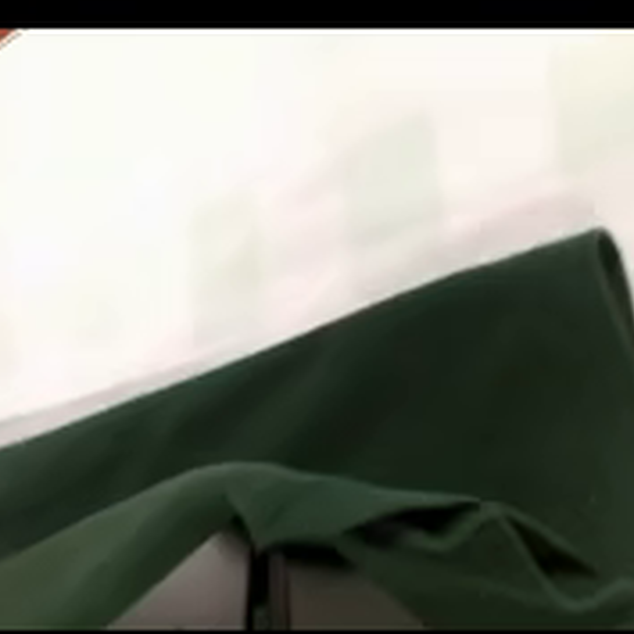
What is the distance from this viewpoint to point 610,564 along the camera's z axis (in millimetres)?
231

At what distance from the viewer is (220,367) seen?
314 mm

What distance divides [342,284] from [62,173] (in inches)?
6.67

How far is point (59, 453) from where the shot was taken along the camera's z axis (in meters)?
0.341

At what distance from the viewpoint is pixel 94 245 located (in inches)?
14.63

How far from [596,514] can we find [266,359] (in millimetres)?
122

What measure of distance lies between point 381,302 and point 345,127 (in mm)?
68

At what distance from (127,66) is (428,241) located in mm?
176

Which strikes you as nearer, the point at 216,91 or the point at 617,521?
the point at 617,521

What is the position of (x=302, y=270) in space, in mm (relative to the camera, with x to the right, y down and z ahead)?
(-5, -17, 307)

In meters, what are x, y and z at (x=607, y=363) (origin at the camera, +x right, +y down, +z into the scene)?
(0.082, 0.014, 0.240)

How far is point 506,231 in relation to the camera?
0.266 m

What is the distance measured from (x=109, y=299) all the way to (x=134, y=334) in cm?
2.3

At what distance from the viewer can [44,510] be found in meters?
0.340

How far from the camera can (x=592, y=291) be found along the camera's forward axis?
245mm

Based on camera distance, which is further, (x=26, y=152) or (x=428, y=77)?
(x=26, y=152)

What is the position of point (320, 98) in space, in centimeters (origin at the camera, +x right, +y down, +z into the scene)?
(0.1, -8.1, 31.2)

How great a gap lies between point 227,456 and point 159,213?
11.4 centimetres

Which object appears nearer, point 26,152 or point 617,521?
point 617,521

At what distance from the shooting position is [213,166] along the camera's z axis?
0.338 metres

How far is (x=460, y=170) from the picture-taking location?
277mm
